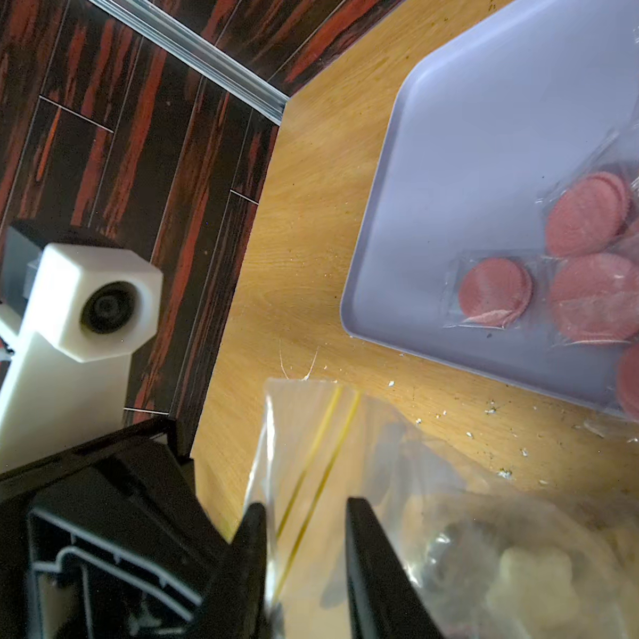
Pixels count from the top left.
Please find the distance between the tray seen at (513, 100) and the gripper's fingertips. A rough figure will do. 12 in
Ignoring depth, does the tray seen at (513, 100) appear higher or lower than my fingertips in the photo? higher
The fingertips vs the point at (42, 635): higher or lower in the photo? higher
